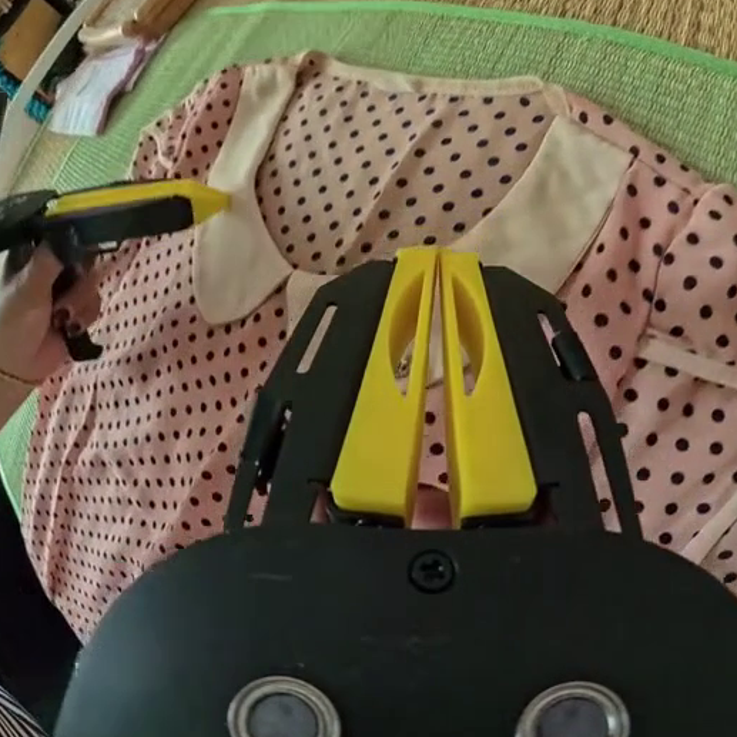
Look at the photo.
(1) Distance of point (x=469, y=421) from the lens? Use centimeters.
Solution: approx. 7.5 centimeters
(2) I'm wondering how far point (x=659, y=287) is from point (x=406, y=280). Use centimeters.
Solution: approx. 12.7 centimeters
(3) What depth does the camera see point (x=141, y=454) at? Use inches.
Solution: approx. 11.9 inches
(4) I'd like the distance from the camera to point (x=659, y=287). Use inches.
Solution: approx. 5.7 inches
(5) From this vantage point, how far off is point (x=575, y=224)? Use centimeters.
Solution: approx. 17.2 centimeters
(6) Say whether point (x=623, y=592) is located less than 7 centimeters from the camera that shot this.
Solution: yes
